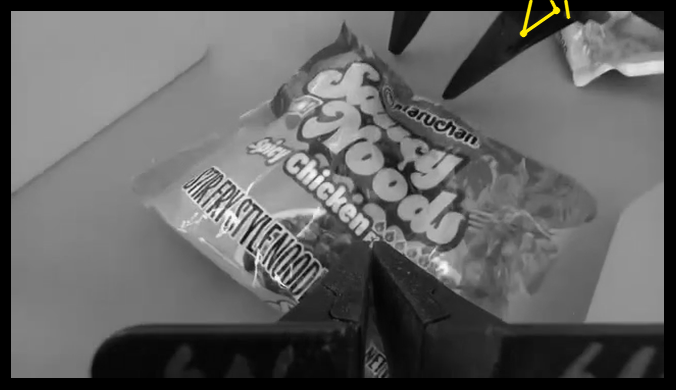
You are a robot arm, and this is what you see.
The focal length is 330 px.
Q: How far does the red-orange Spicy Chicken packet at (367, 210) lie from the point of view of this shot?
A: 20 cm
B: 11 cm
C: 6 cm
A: B
